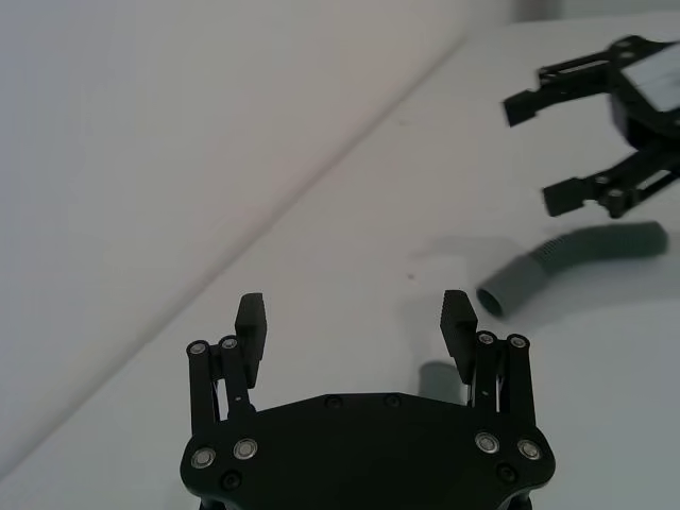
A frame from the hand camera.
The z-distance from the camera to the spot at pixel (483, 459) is 92 millimeters.
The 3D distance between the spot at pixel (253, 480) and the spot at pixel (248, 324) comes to 72 millimeters.
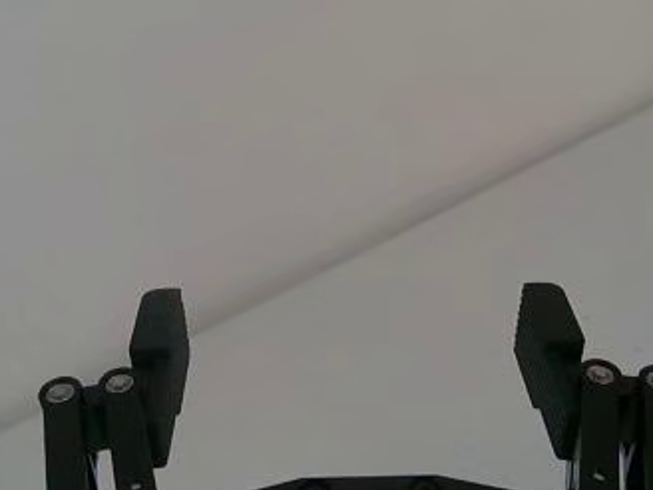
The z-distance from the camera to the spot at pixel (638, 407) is 142 millimeters.
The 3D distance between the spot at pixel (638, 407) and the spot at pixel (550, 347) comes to 20 millimeters.
